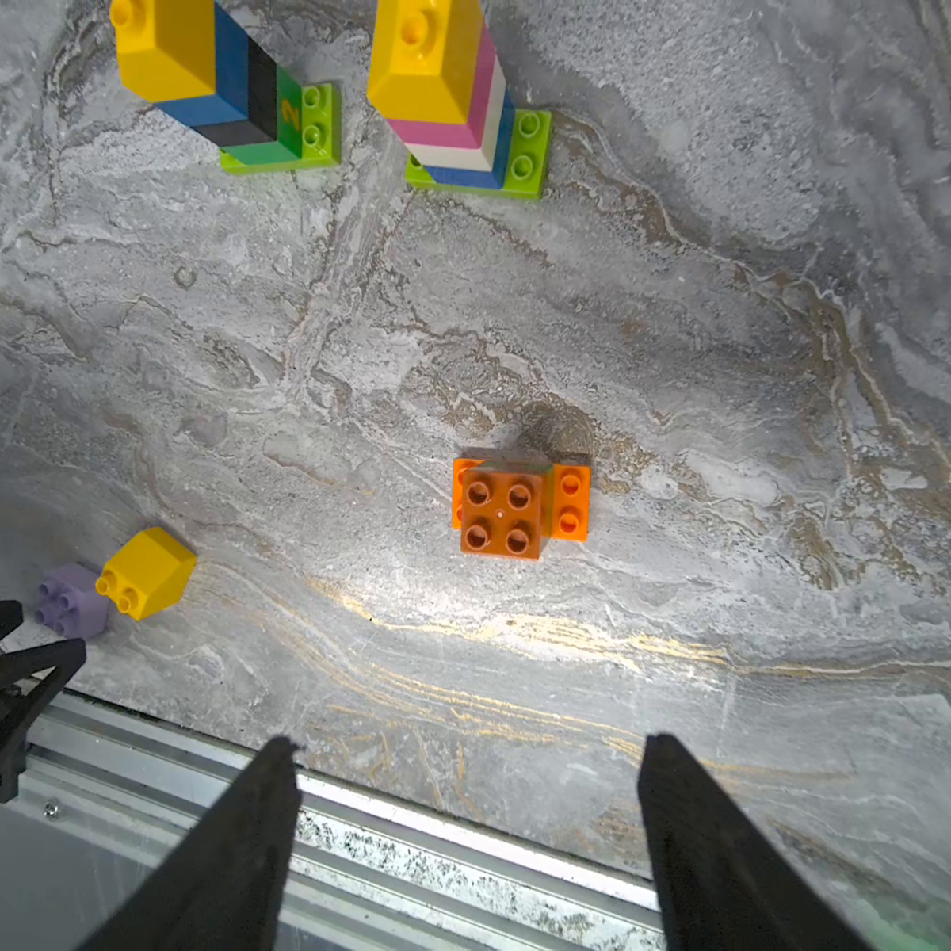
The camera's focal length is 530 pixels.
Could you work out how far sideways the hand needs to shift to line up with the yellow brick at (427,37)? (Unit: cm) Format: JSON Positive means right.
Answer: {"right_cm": -1.5}
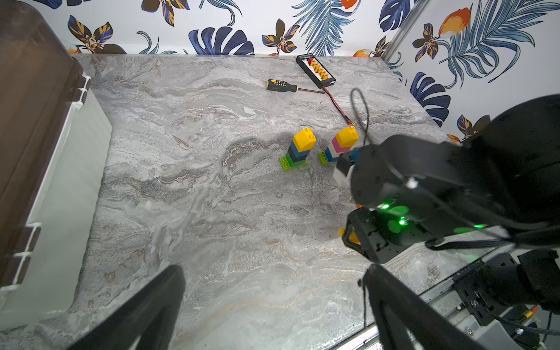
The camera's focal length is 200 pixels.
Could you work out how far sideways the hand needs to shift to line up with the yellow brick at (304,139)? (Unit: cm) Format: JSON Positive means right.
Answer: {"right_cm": 5.8}
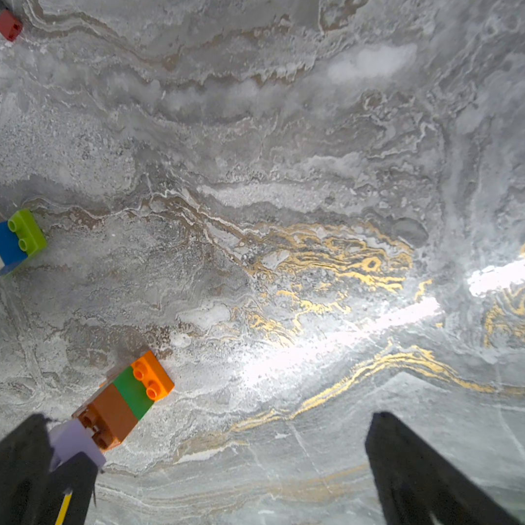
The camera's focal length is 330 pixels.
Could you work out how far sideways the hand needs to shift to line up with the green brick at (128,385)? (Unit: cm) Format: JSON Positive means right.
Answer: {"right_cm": -6.2}
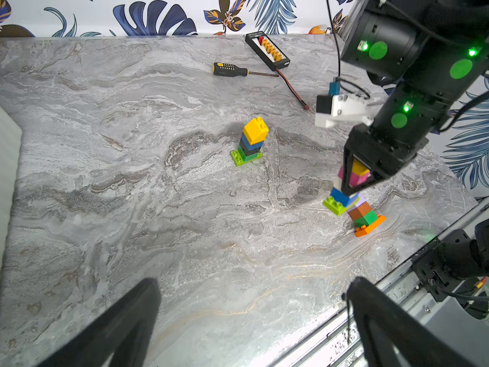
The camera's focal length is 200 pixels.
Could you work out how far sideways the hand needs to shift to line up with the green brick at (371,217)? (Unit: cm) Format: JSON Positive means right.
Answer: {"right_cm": 23.2}
